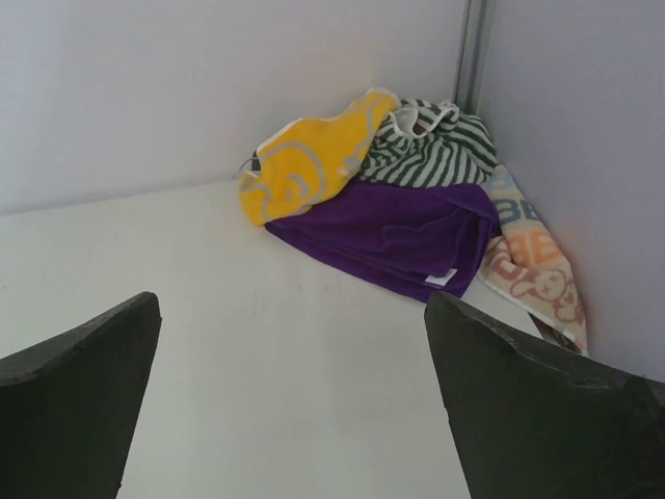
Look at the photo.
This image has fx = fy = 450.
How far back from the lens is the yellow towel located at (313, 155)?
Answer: Roughly 62.0 centimetres from the viewpoint.
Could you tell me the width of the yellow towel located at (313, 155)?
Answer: 11.7 centimetres, roughly.
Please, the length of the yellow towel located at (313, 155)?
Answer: Roughly 22.1 centimetres.
